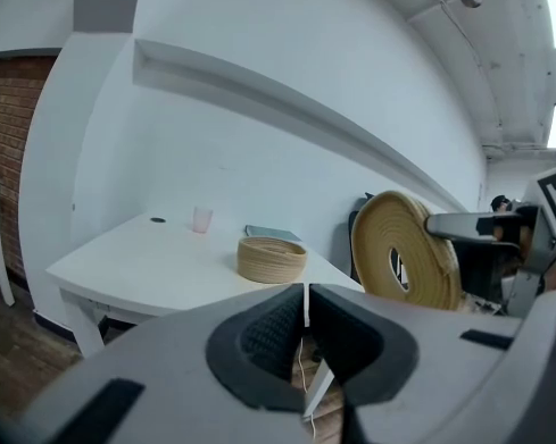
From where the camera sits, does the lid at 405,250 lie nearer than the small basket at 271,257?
yep
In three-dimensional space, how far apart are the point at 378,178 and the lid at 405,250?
Straight line: 119.1cm.
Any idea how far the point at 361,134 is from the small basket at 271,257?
They're about 96.7cm apart.
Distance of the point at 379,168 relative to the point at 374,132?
About 36.0cm, straight-line.
